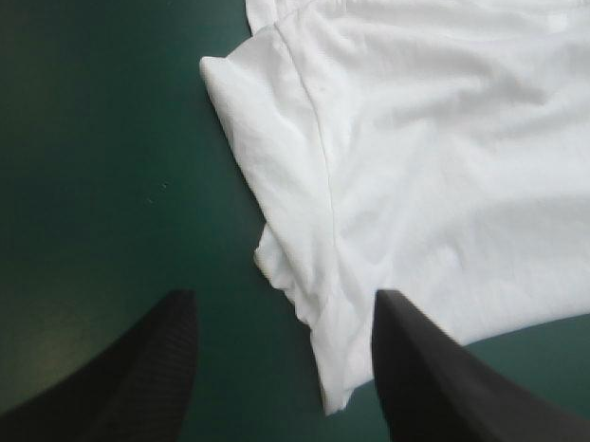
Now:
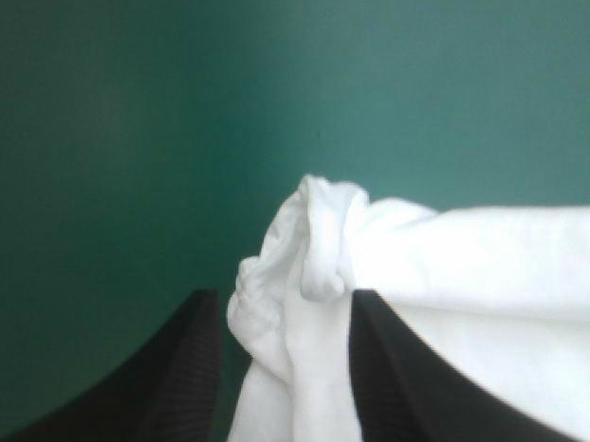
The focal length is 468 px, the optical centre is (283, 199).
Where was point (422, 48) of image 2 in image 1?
out of view
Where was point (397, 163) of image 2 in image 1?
out of view
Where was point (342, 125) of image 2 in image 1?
out of view
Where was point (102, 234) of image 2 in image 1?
out of view
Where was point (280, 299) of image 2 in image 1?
out of view
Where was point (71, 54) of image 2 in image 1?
out of view
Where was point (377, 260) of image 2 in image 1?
out of view
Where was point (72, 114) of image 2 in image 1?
out of view
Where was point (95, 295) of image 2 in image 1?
out of view
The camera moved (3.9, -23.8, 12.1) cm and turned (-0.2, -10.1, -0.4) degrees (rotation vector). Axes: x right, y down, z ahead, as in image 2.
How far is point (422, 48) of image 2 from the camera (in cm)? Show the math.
Match in image 1: out of view, so can't triangulate
Estimated depth ≈ 22.5 cm
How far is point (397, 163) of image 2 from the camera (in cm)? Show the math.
Match in image 1: out of view, so can't triangulate
Estimated depth ≈ 22.0 cm
